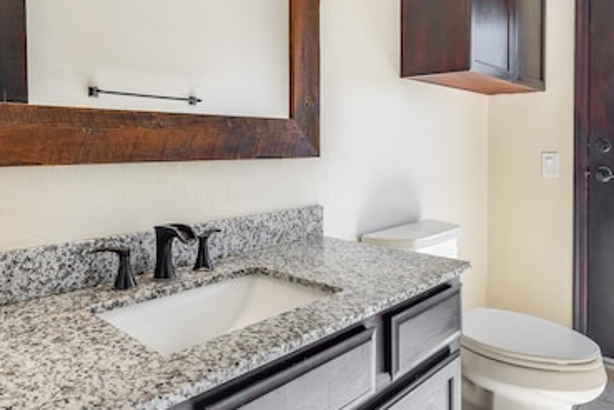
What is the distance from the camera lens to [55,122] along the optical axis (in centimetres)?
102

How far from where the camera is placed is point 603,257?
92.9 inches

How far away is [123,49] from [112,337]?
0.66 meters

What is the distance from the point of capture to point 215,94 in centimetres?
131

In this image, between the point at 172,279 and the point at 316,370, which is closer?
the point at 316,370

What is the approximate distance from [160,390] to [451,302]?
839mm

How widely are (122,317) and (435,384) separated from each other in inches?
29.9

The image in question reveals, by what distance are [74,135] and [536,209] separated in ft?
7.43

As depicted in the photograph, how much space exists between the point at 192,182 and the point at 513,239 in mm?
1959

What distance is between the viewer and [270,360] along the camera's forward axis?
80cm

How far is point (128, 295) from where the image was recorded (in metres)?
1.05

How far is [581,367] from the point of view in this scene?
157cm

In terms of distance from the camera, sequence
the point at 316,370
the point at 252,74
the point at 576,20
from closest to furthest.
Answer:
the point at 316,370, the point at 252,74, the point at 576,20

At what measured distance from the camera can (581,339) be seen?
5.89 ft

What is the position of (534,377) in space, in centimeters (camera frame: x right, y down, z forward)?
(72, 54, 160)

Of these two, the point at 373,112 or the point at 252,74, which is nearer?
the point at 252,74

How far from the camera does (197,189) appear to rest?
1315 millimetres

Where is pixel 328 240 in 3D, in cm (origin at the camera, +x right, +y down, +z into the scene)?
(7, 11, 157)

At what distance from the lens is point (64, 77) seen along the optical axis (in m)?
1.04

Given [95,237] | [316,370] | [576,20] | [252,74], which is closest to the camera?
[316,370]

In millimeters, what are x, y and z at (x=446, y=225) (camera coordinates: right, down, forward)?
(583, 78, 2034)

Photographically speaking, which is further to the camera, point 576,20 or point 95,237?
point 576,20

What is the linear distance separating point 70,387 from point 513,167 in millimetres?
2418
